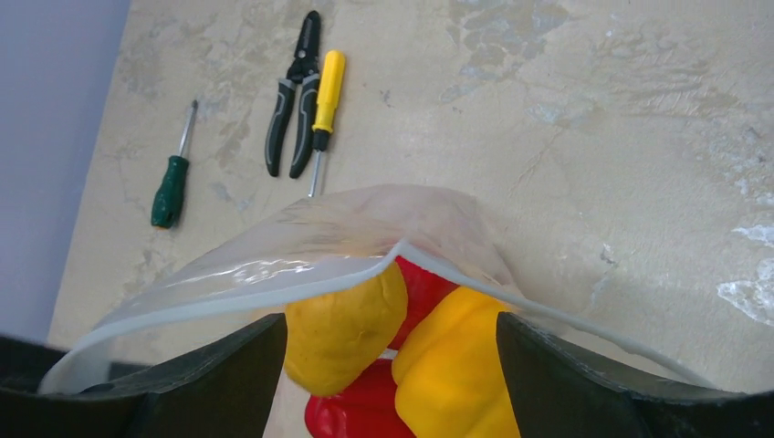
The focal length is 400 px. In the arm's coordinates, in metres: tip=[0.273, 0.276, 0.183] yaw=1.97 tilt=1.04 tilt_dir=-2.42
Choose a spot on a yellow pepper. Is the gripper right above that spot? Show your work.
Yellow pepper: pixel (453, 401)
Where the gripper would land: (453, 318)
Offset right in the image ≈ 0.002 m
Offset up in the image ≈ -0.040 m
Image right, in the arm's axes = (cos(yaw), sin(yaw)) = (cos(1.97), sin(1.97)) = (-0.389, 0.921)
Image up, in the arm's axes = (-sin(yaw), cos(yaw)) = (-0.921, -0.389)
Move = offset right · image right + offset up · image up = 0.002 · (-0.389, 0.921) + (-0.040) · (-0.921, -0.389) = (0.036, 0.017) m
Goal = tip + move = (0.273, 0.276) + (0.036, 0.017) = (0.309, 0.293) m
Distance to move = √(0.036² + 0.017²) = 0.040 m
Lined up (within 0.02 m)? 0.040 ≥ 0.02, so no
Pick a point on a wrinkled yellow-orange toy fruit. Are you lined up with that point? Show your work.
Wrinkled yellow-orange toy fruit: pixel (345, 323)
Where the gripper would land: (453, 318)
Offset right in the image ≈ -0.043 m
Offset up in the image ≈ -0.001 m
Image right, in the arm's axes = (cos(yaw), sin(yaw)) = (cos(1.97), sin(1.97)) = (-0.389, 0.921)
Image up, in the arm's axes = (-sin(yaw), cos(yaw)) = (-0.921, -0.389)
Move = offset right · image right + offset up · image up = -0.043 · (-0.389, 0.921) + (-0.001) · (-0.921, -0.389) = (0.018, -0.039) m
Goal = tip + move = (0.273, 0.276) + (0.018, -0.039) = (0.291, 0.237) m
Distance to move = √(0.018² + (-0.039)²) = 0.043 m
Lined up (within 0.02 m)? 0.043 ≥ 0.02, so no
